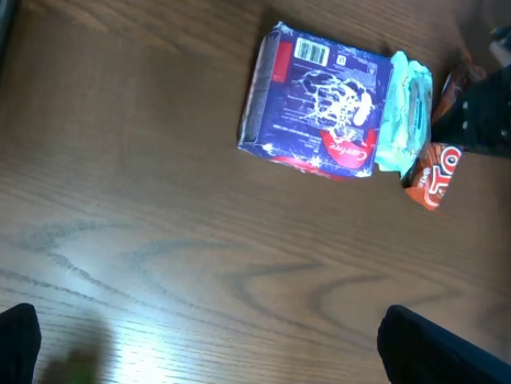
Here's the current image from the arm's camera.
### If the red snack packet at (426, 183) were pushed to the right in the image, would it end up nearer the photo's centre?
no

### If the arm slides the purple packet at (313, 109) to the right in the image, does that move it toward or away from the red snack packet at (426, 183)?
toward

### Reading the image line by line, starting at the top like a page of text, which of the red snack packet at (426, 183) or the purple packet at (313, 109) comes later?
the red snack packet

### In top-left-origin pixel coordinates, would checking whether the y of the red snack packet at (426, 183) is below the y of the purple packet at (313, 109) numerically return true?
no

